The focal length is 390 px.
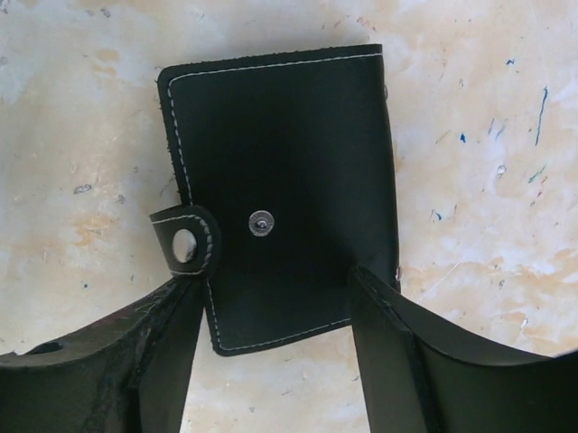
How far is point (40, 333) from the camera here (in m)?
0.145

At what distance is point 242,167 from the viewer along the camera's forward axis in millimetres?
129

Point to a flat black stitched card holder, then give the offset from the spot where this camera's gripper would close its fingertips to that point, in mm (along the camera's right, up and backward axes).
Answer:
(292, 162), offset (6, 40, 16)

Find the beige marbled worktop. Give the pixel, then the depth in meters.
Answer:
[536, 181], 0.178 meters

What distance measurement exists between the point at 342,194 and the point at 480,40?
8.5 cm

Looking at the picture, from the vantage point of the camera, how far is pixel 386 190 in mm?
147

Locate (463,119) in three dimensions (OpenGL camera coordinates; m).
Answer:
(0.072, 0.040, -0.161)

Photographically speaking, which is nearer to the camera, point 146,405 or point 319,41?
point 146,405

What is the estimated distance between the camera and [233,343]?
146 mm

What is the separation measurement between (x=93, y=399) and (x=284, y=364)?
0.122 meters

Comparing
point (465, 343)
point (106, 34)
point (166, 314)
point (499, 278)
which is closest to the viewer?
point (465, 343)

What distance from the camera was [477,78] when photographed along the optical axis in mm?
158

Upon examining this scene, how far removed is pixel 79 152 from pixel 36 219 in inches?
1.11

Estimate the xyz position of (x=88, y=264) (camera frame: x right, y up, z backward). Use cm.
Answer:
(-7.3, -1.8, -14.2)

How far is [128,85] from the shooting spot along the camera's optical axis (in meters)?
0.130

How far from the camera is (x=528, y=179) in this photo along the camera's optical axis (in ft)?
0.578

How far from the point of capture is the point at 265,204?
135 mm

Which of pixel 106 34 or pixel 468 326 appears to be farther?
pixel 468 326

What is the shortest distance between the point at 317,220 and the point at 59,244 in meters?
0.093
